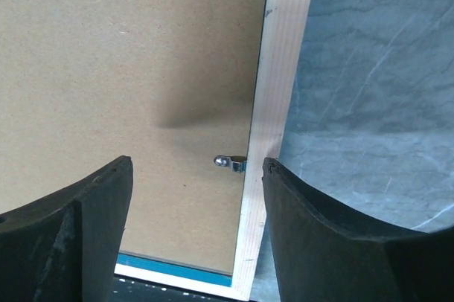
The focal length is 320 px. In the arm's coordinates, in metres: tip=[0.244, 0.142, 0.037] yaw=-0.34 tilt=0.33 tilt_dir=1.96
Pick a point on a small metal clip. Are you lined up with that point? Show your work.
Small metal clip: at (234, 161)
Spot straight below the gripper: (210, 128)
Error right in the image ≈ 0.014 m
Error up in the image ≈ -0.019 m
Image right, in the arm's axes = (cos(yaw), sin(yaw)) = (cos(-0.34), sin(-0.34)) = (0.943, -0.333)
Image up, in the arm's axes = (-sin(yaw), cos(yaw)) = (0.333, 0.943)
Move = error right × image right + error up × image up = 0.014 × (0.943, -0.333) + (-0.019) × (0.333, 0.943) = (0.007, -0.023) m
Target = tip + move = (0.244, 0.142) + (0.007, -0.023) = (0.251, 0.119) m
Distance to move = √(0.007² + (-0.023)²) = 0.024 m
Lined up (within 0.02 m)? 0.024 ≥ 0.02, so no
